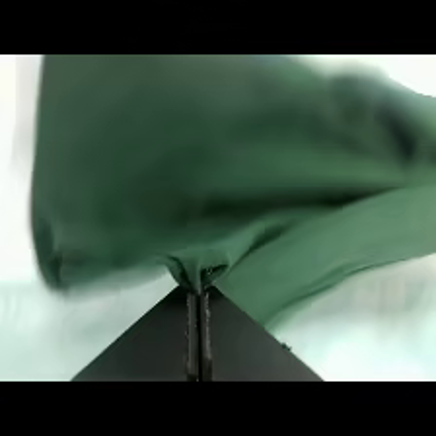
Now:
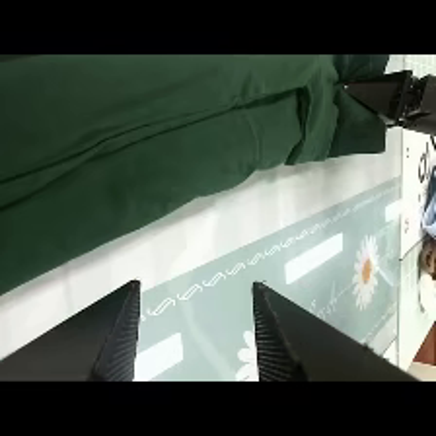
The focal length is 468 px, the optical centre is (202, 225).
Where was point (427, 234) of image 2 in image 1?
out of view
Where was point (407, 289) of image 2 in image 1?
out of view
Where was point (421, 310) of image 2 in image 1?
out of view
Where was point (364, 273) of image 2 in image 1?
out of view
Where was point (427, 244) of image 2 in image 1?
out of view
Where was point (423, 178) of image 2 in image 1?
out of view
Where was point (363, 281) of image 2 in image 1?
out of view
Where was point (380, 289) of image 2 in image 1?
out of view
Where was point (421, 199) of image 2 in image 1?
out of view
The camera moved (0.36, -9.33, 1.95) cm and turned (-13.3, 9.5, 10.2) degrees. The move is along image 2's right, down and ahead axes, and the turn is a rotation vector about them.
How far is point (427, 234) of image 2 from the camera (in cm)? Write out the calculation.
In image 1: out of view, so can't triangulate
Depth by eye ≈ 106.8 cm
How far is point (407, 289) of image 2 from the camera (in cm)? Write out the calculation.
In image 1: out of view, so can't triangulate
Depth by eye ≈ 97.2 cm
